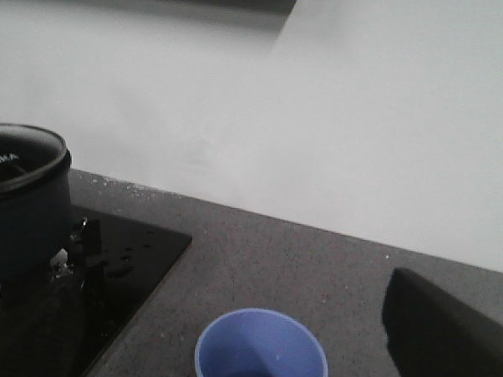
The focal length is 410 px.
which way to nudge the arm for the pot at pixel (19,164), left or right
Left

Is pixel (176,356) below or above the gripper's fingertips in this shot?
Below

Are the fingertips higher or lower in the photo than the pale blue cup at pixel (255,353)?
Higher

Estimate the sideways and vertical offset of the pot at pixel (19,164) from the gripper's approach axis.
18.5 centimeters to the left / 3.3 centimeters down

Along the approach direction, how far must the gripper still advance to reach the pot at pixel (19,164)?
24.2 centimeters

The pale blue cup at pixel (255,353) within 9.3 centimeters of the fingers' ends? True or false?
False

